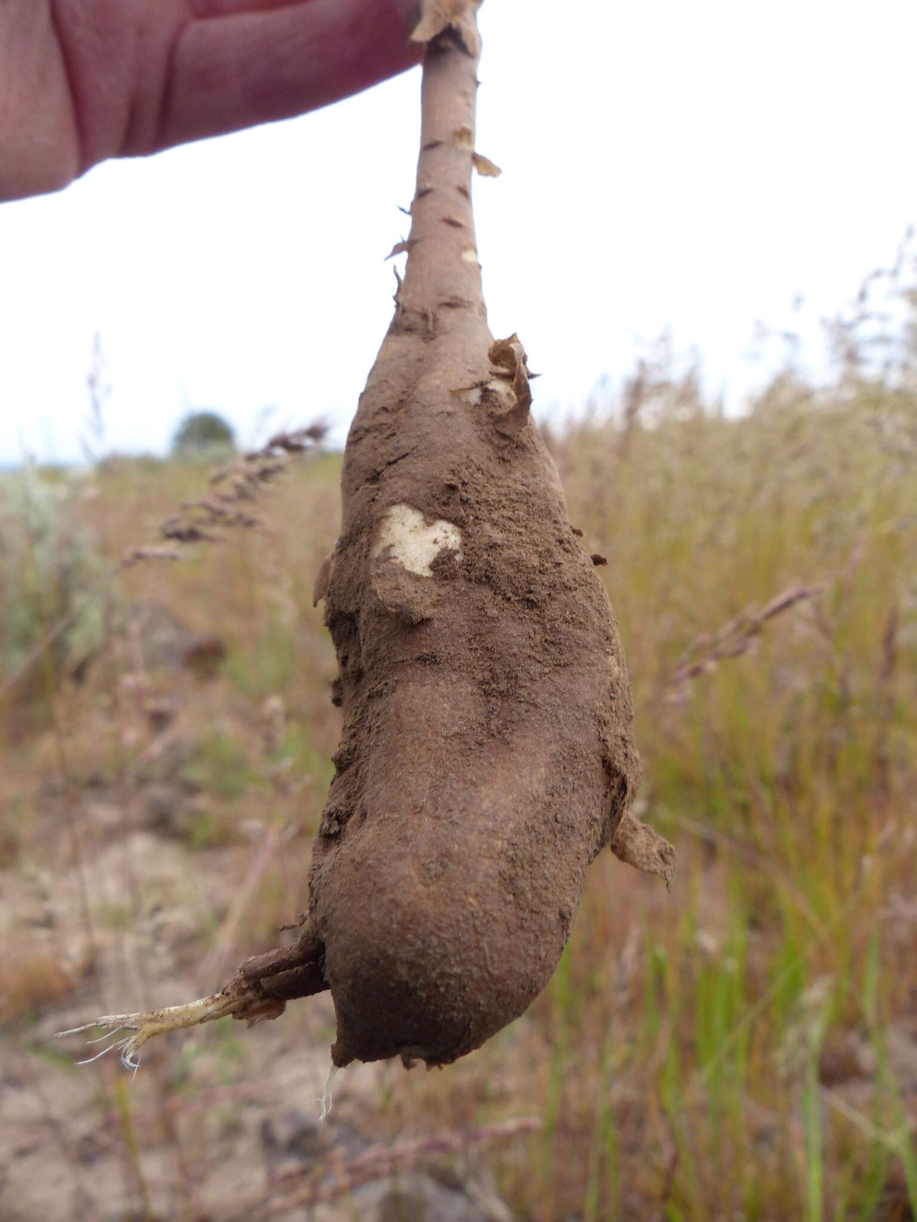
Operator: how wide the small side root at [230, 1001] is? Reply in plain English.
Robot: Width-wise, the small side root at [230, 1001] comes in at 0.006 m.
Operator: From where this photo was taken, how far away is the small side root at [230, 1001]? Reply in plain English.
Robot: The small side root at [230, 1001] appears at a camera distance of 0.128 m.
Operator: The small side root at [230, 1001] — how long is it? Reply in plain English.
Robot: The estimated length of the small side root at [230, 1001] is 0.035 m.
